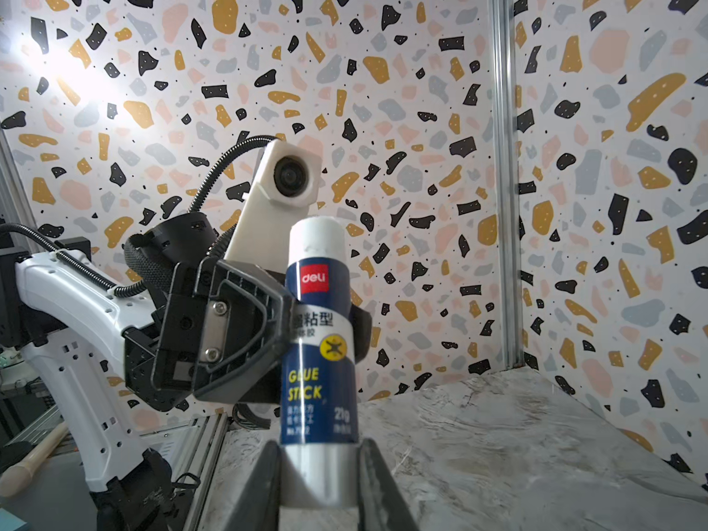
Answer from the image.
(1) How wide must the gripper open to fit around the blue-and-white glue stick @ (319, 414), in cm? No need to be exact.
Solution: 2 cm.
